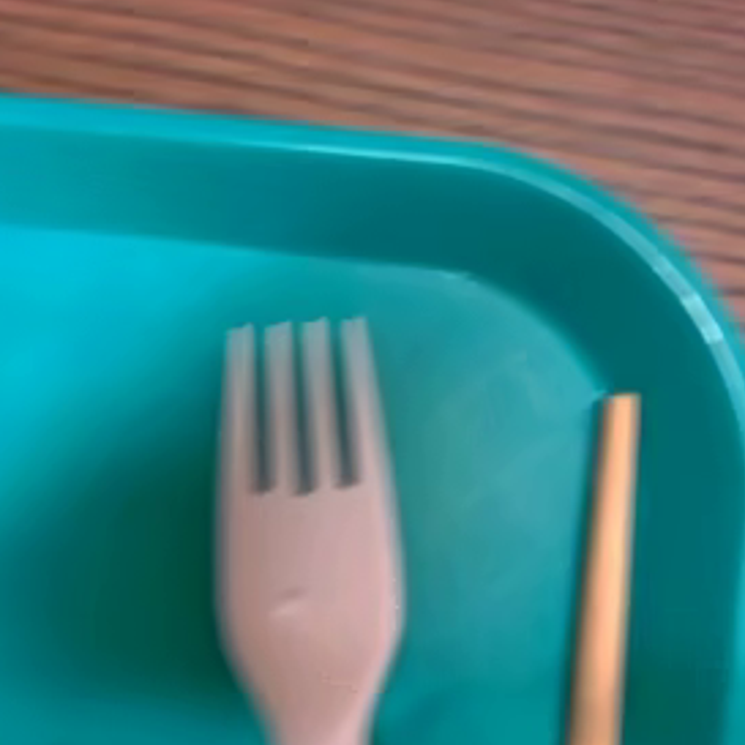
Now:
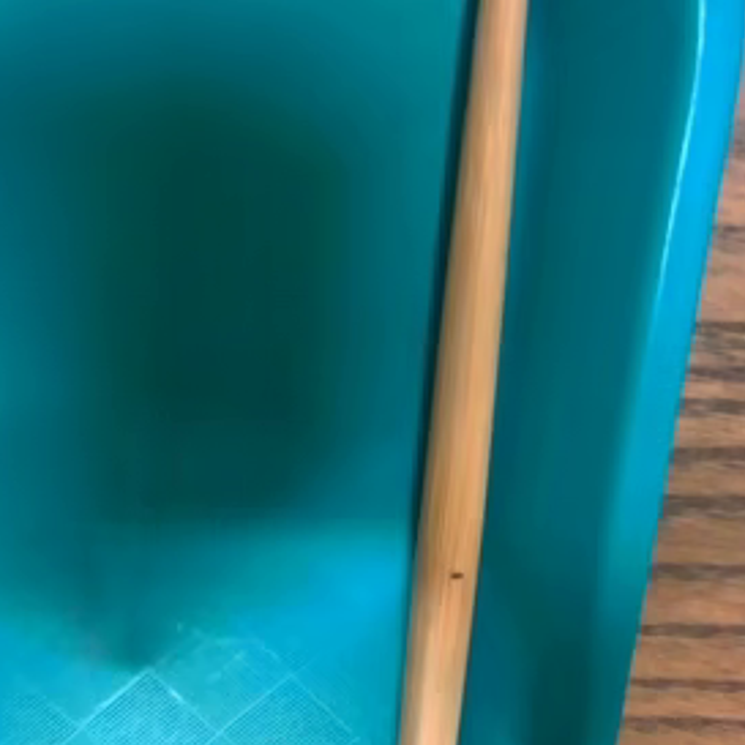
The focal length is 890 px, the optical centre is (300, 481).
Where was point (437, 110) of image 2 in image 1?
[567, 512]
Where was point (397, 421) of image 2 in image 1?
[537, 734]
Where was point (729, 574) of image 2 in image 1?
out of view
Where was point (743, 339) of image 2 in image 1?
out of view
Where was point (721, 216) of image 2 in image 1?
out of view
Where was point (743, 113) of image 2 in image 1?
out of view
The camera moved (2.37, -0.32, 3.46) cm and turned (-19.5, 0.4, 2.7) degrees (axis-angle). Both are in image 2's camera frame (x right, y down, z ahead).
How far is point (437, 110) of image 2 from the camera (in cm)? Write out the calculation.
Same point in image 1: (567, 512)
Lens distortion: small
Without the rotation = (567, 512) rotated by (19.5, -0.4, -2.7) degrees = (567, 187)
Shift in x = 567 - 437 = 130 px
Pixels from centre = 567 - 300 = 267 px
Depth = (focal length × move right - pixels from centre × move ahead) / shift = (890 × 2.37 - 267 × 3.46) / 130 = (2109.3 - 923.82) / 130 = 1185.48 / 130 = 9.1 cm
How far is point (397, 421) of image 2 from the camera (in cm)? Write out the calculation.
Same point in image 1: (537, 734)
Lens distortion: small
Without the rotation = (537, 734) rotated by (19.5, -0.4, -2.7) degrees = (527, 414)
Shift in x = 527 - 397 = 130 px
Pixels from centre = 527 - 300 = 227 px
Depth = (focal length × move right - pixels from centre × move ahead) / shift = (890 × 2.37 - 227 × 3.46) / 130 = (2109.3 - 785.42) / 130 = 1323.88 / 130 = 10.2 cm
